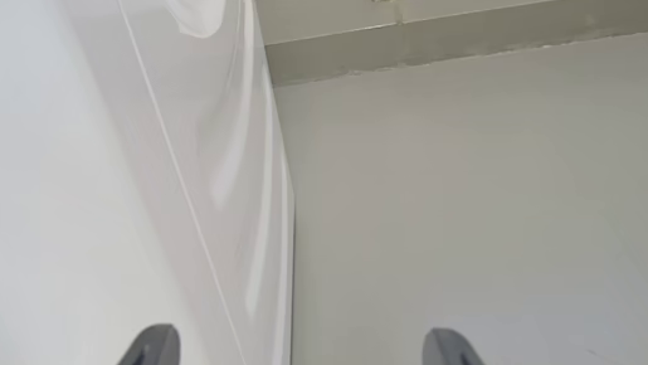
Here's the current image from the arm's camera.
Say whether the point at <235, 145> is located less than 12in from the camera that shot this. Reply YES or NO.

NO

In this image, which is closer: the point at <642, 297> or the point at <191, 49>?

That would be the point at <191, 49>.

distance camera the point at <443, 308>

Somewhere near 23in.

